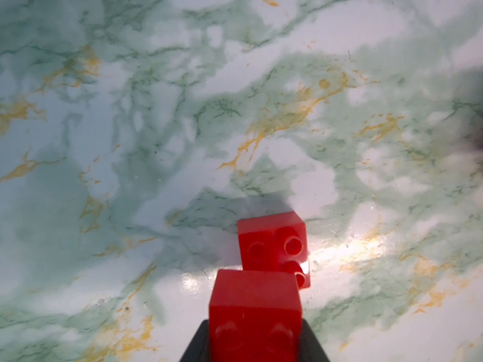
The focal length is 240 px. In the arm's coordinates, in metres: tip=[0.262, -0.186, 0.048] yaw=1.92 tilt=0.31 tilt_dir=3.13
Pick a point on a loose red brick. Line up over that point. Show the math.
Loose red brick: at (270, 240)
Spot straight below the gripper: (249, 332)
Offset right in the picture ≈ 0.013 m
Offset up in the picture ≈ 0.028 m
Picture right, in the arm's axes = (cos(yaw), sin(yaw)) = (cos(1.92), sin(1.92)) = (-0.342, 0.940)
Picture up, in the arm's axes = (-sin(yaw), cos(yaw)) = (-0.940, -0.342)
Move = offset right × picture right + offset up × picture up = 0.013 × (-0.342, 0.940) + 0.028 × (-0.940, -0.342) = (-0.031, 0.003) m
Target = tip + move = (0.262, -0.186) + (-0.031, 0.003) = (0.231, -0.183) m
Distance to move = √((-0.031)² + 0.003²) = 0.031 m
Lined up to begin with (within 0.02 m)? 0.031 ≥ 0.02, so no
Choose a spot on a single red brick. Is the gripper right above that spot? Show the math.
Single red brick: at (253, 303)
Spot straight below the gripper: (249, 332)
Offset right in the picture ≈ 0.001 m
Offset up in the picture ≈ 0.017 m
Picture right, in the arm's axes = (cos(yaw), sin(yaw)) = (cos(1.92), sin(1.92)) = (-0.342, 0.940)
Picture up, in the arm's axes = (-sin(yaw), cos(yaw)) = (-0.940, -0.342)
Move = offset right × picture right + offset up × picture up = 0.001 × (-0.342, 0.940) + 0.017 × (-0.940, -0.342) = (-0.016, -0.005) m
Target = tip + move = (0.262, -0.186) + (-0.016, -0.005) = (0.246, -0.191) m
Distance to move = √((-0.016)² + (-0.005)²) = 0.017 m
Lined up (within 0.02 m)? 0.017 < 0.02, so yes
